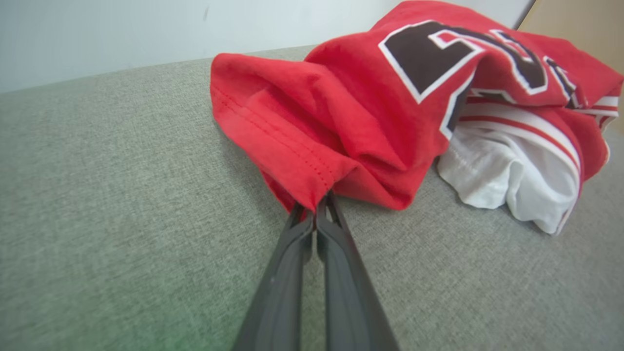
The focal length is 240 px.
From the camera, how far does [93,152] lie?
12.1 cm

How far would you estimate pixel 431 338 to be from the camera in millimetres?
91

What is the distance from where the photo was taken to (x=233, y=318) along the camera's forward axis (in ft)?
0.267

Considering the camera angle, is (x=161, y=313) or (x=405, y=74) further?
(x=405, y=74)

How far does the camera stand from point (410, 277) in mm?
105

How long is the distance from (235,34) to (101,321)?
405 mm

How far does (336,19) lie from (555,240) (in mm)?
485

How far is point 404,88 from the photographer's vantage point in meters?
0.100

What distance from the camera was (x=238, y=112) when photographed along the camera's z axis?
126 millimetres

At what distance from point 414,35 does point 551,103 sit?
0.081 meters

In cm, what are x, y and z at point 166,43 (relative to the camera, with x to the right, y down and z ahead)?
(-20.1, -17.5, 32.8)

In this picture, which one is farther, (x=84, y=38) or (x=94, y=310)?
(x=84, y=38)

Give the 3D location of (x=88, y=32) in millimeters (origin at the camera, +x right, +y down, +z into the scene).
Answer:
(-264, -162, 271)

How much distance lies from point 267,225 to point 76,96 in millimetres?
171

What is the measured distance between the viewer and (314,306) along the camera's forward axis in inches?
3.51

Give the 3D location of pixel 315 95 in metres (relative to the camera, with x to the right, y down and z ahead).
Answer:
(0.003, -0.034, 0.114)

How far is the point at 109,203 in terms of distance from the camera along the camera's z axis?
0.102 m

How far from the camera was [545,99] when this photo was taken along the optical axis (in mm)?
112

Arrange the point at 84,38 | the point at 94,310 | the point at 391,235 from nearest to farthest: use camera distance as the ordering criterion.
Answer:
1. the point at 94,310
2. the point at 391,235
3. the point at 84,38

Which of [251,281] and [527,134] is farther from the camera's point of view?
[527,134]

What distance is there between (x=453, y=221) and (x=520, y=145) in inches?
2.12

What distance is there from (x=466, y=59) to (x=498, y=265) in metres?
0.104

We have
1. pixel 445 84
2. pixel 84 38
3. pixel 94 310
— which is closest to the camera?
pixel 94 310
